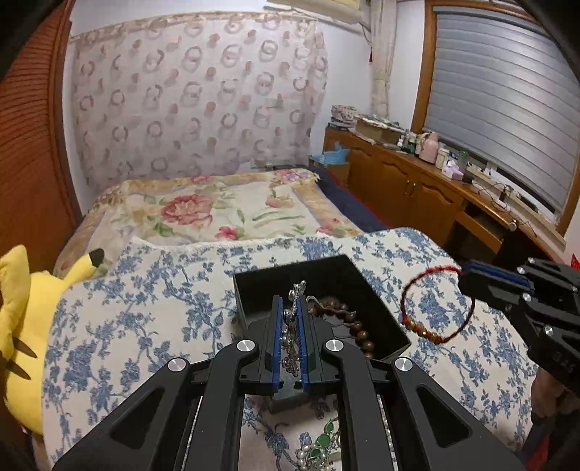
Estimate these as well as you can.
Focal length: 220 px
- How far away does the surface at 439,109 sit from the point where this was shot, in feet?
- around 4.2 feet
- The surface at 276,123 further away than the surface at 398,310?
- yes
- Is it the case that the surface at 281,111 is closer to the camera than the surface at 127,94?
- no
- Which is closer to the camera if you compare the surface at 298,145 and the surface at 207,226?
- the surface at 207,226
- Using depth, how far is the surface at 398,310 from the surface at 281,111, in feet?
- around 6.5 feet
